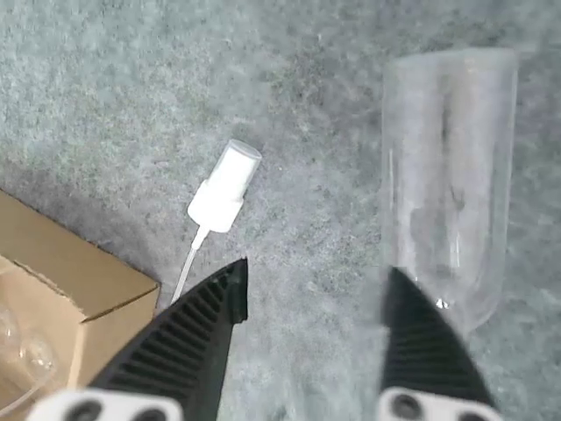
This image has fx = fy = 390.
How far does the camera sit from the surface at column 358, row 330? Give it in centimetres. Approximately 19.0 centimetres
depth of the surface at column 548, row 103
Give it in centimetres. Approximately 14.5 centimetres
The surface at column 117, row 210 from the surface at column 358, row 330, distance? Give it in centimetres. Approximately 15.7 centimetres
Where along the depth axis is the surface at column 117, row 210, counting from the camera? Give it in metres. Approximately 0.240 metres
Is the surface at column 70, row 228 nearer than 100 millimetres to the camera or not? No
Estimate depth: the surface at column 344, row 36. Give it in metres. Approximately 0.169 metres
